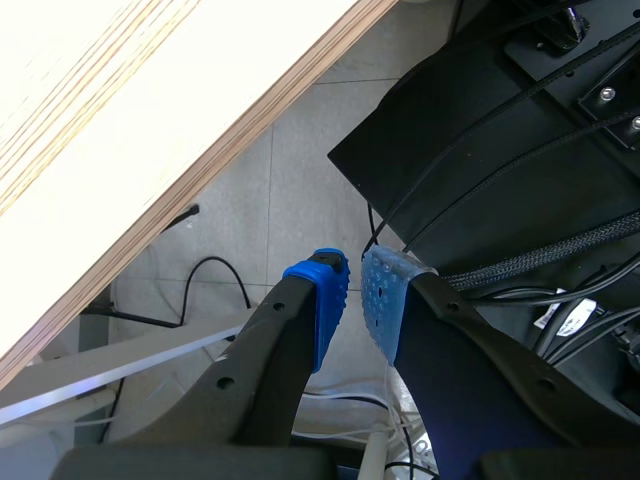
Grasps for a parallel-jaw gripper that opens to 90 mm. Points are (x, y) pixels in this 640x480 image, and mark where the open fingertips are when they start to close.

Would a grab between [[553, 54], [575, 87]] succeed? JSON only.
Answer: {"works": true}

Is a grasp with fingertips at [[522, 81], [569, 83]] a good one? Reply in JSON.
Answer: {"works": false, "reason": "slips"}

